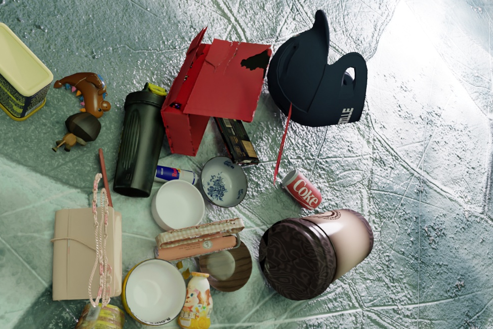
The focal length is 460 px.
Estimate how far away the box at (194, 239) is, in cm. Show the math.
Endpoints: (155, 247), (242, 229)
Real span ~ 17.3 cm
Span in pixels = sqrt((242 - 155)**2 + (247 - 229)**2) = 89 px
Distance from the camera = focal length * real span / span in pixels = 460 * 17.3 / 89 = 89.4 cm
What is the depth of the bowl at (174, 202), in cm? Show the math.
Endpoints: (150, 205), (205, 206)
Real span ~ 10.8 cm
Span in pixels = sqrt((205 - 150)**2 + (206 - 205)**2) = 55 px
Distance from the camera = focal length * real span / span in pixels = 460 * 10.8 / 55 = 90.3 cm
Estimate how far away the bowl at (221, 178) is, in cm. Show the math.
Endpoints: (223, 156), (223, 207)
Real span ~ 11.0 cm
Span in pixels = 207 - 156 = 51 px
Distance from the camera = focal length * real span / span in pixels = 460 * 11.0 / 51 = 99.2 cm
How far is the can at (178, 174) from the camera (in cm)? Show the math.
Endpoints: (155, 173), (197, 179)
Real span ~ 8.7 cm
Span in pixels = sqrt((197 - 155)**2 + (179 - 173)**2) = 42 px
Distance from the camera = focal length * real span / span in pixels = 460 * 8.7 / 42 = 95.3 cm
